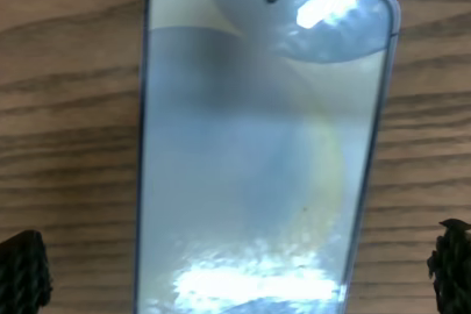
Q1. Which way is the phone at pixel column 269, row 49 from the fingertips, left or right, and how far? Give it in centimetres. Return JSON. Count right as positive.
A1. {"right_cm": 1.3}

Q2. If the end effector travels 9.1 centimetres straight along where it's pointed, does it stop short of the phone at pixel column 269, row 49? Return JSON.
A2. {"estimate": false}

